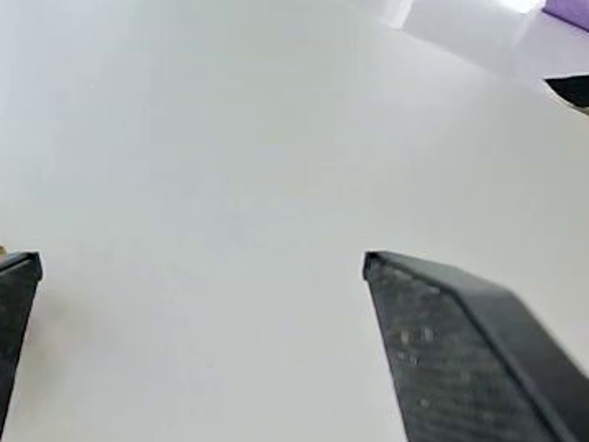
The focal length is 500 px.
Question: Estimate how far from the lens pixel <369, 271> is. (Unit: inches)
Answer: 4.1 in

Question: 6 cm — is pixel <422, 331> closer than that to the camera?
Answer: No

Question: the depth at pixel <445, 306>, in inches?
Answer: 3.0 in

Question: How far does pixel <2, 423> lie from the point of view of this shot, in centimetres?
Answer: 7.8 cm

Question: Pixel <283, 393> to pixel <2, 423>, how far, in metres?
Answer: 0.100 m

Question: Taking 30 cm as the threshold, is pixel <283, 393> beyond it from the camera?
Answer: No

